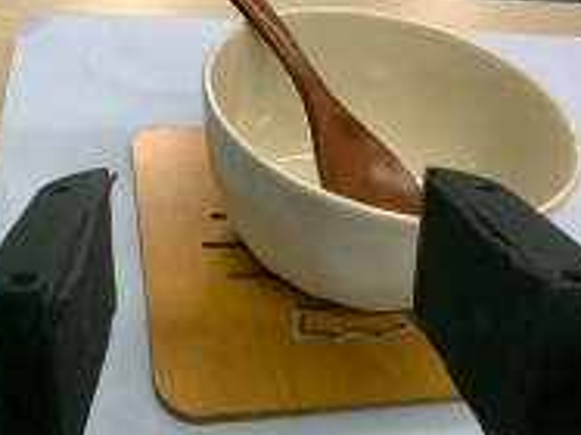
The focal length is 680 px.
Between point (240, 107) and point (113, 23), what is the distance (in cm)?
16.0

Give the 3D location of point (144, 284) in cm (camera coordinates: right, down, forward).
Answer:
(-5.1, 2.3, 23.0)

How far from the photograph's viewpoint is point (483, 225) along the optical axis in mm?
90

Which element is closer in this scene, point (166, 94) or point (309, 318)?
point (309, 318)

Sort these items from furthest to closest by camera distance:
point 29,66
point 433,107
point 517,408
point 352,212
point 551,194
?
point 29,66 → point 433,107 → point 551,194 → point 352,212 → point 517,408

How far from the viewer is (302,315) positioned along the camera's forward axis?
0.232 m

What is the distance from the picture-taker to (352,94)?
27.6 cm

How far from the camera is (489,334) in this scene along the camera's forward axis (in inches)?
3.42

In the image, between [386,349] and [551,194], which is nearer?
[551,194]

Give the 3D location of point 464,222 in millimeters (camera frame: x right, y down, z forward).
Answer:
(23, 0, 92)

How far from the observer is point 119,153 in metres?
0.281

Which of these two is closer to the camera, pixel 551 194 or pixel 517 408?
pixel 517 408

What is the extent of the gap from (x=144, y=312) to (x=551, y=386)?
165mm

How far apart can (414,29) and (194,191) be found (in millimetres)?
107

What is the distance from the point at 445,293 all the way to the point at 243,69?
0.528 feet

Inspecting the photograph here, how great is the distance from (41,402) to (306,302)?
0.548ft

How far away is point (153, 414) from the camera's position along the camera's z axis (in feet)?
0.653

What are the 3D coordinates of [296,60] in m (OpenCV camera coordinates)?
(0.002, -0.055, 0.237)

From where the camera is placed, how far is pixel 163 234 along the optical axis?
247 millimetres

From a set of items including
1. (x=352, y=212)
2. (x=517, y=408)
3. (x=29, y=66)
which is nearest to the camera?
(x=517, y=408)

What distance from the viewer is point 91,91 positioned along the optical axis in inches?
12.27

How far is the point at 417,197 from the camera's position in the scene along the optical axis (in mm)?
240

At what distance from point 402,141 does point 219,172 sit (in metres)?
0.097
